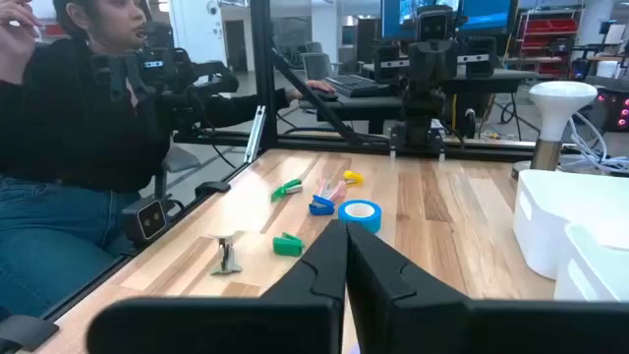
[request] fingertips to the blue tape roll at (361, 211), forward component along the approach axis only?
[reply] Around 33.2 cm forward.
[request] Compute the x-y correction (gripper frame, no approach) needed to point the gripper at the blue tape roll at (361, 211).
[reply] Move 5.7 cm to the right and 15.6 cm down.
